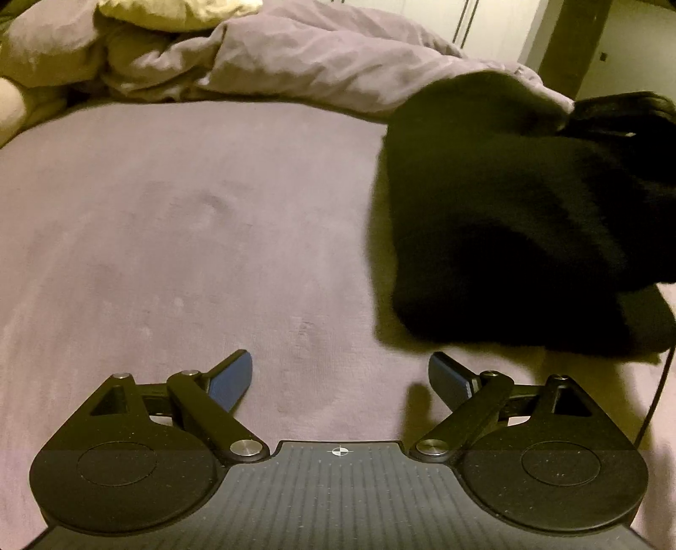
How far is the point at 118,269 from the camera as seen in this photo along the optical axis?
169 mm

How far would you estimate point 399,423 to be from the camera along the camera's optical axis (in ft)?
0.47

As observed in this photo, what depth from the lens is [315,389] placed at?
0.15m

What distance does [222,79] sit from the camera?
39.2cm

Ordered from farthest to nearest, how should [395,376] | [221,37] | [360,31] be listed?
[360,31] > [221,37] > [395,376]

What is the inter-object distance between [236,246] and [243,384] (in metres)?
0.11

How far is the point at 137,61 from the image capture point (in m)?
0.33

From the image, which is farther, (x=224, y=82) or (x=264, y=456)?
(x=224, y=82)

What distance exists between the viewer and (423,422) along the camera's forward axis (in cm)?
14.4

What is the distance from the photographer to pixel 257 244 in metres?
0.21

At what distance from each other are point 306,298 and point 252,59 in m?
0.40

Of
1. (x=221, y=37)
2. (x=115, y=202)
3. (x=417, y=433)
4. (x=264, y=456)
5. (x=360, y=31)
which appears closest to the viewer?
(x=264, y=456)

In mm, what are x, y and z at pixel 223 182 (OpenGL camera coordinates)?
(-100, 84, -254)

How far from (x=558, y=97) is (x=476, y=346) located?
688 mm

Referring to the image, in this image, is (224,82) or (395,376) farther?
(224,82)

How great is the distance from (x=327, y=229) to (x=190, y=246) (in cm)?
10.1

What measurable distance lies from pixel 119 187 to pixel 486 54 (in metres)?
2.24

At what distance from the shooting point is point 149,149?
279mm

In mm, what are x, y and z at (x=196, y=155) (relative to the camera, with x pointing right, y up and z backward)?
(-145, 126, -282)

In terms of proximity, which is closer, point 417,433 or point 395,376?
point 417,433

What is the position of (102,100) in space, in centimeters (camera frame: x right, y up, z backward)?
(-42.1, 31.7, -37.4)

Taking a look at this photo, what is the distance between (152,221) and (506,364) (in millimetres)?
266

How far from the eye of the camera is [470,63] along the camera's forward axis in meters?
0.46
